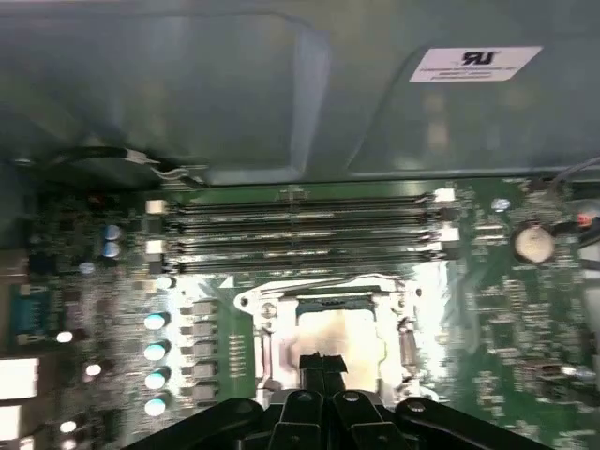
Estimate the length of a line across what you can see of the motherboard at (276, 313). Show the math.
Physical size ~ 31.0 cm
Edges: (9, 314), (587, 313)
Apparent size = sqrt((587 - 9)**2 + (314 - 313)**2) = 578 px
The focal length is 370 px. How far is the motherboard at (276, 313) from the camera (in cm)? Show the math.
Distance = focal length * physical size / apparent size = 370 * 31.0 / 578 = 19.8 cm
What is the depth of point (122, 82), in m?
0.11
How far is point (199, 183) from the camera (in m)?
0.21
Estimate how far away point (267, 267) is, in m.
0.20
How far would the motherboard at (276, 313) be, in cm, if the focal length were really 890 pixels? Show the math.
Distance = focal length * physical size / apparent size = 890 * 31.0 / 578 = 47.7 cm
